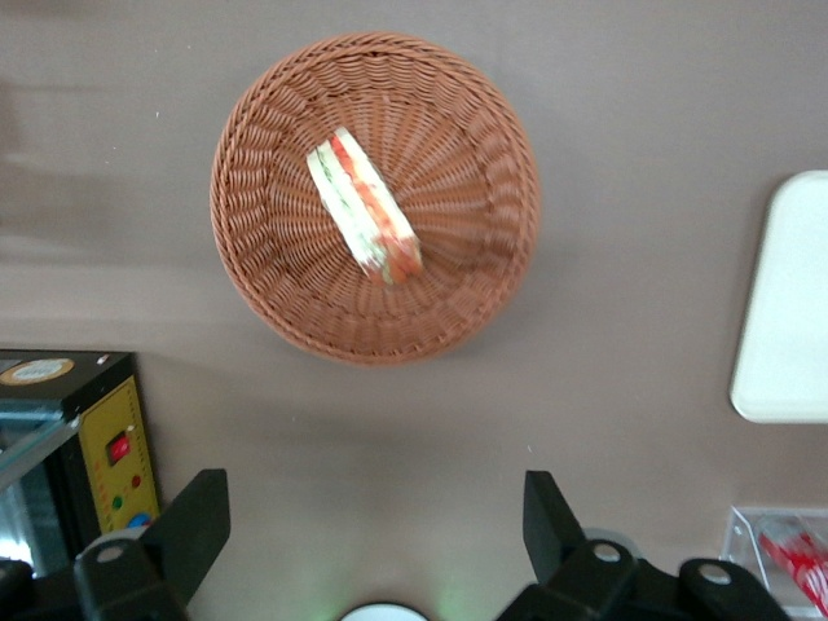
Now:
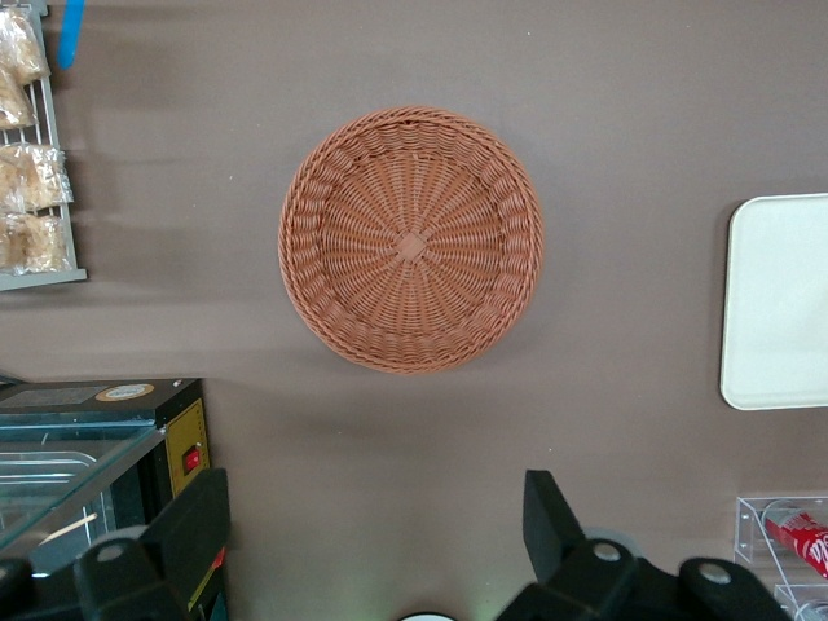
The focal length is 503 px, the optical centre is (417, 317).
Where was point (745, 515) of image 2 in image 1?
[738, 527]
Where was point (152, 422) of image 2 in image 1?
[58, 415]
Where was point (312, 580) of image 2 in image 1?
[265, 564]
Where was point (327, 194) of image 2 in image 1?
[275, 143]
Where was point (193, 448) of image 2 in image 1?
[121, 434]
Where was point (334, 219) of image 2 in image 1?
[284, 174]
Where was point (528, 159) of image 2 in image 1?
[528, 109]
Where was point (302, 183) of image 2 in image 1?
[238, 129]
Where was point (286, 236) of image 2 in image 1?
[220, 196]
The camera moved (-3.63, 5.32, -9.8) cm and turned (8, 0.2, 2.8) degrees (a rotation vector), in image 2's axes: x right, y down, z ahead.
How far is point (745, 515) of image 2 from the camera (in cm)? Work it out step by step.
Same point in image 1: (738, 527)
Lens distortion: small
Corrected for the turn = (738, 527) rotated by (-8, -0.2, -2.8) degrees = (770, 597)
Parallax in y = 597 - 515 = 82 px
Pixels from centre = 597 - 317 = 280 px
Depth = (focal length · move down - pixels from centre · move ahead) / parallax = (503 · 5.32 - 280 · (-9.8)) / 82 = (2675.96 - (-2744)) / 82 = 5419.96 / 82 = 66.1 cm
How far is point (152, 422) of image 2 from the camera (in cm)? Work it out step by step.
Same point in image 1: (58, 415)
Lens distortion: small
Corrected for the turn = (58, 415) rotated by (-8, -0.2, -2.8) degrees = (48, 509)
Parallax in x = 48 - 152 = -104 px
Pixels from centre = 48 - 417 = -369 px
Depth = (focal length · move right - pixels from centre · move ahead) / parallax = (503 · (-3.63) - (-369) · (-9.8)) / (-104) = (-1825.89 - 3616.2) / (-104) = -5442.09 / (-104) = 52.3 cm
